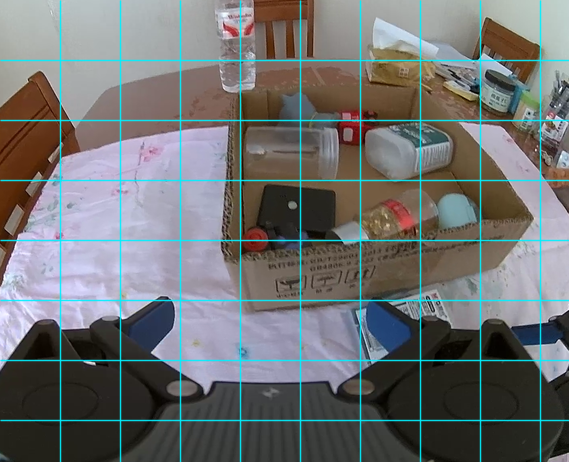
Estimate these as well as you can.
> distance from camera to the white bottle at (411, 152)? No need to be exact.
approximately 10 inches
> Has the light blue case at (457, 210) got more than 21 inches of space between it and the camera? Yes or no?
no
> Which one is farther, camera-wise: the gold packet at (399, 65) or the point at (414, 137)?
the gold packet at (399, 65)
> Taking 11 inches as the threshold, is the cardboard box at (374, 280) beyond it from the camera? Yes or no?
no
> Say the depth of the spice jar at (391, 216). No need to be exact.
approximately 8 inches
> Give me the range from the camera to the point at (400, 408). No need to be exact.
approximately 2 inches
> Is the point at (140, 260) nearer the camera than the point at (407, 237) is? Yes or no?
no
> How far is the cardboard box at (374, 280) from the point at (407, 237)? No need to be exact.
approximately 2 inches
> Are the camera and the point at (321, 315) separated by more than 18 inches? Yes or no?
no
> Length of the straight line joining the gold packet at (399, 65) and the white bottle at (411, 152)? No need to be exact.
approximately 13 inches
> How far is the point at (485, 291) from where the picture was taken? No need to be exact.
approximately 9 inches
